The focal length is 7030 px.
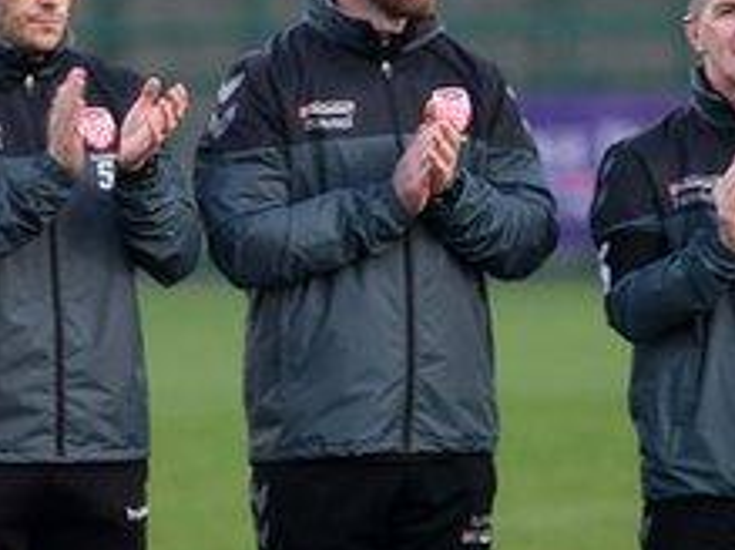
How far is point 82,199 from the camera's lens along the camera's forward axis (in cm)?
1575

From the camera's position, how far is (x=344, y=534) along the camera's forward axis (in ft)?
51.3

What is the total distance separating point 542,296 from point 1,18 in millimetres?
29534

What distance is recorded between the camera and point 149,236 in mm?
15605

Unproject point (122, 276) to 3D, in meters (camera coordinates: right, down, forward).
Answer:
(-0.55, 0.00, 15.85)

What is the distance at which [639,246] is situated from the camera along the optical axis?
1564cm

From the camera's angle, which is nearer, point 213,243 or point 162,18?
point 213,243

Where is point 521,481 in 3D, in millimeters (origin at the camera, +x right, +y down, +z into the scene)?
(624, 835, 28469)

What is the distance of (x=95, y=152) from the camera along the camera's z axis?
51.9 feet

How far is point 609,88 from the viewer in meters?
47.2

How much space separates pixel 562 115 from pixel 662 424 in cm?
3167

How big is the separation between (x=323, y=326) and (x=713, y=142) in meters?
0.96

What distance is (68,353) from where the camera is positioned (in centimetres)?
1564

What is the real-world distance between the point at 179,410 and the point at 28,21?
1776cm

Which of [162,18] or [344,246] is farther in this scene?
[162,18]

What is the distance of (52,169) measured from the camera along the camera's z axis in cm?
1521

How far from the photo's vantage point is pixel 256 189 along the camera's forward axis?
15818 millimetres

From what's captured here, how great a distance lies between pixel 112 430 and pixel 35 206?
0.71 metres

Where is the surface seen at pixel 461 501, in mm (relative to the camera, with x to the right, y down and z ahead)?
(210, 506, 15711)

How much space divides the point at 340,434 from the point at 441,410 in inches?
9.8

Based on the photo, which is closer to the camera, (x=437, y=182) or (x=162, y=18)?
(x=437, y=182)
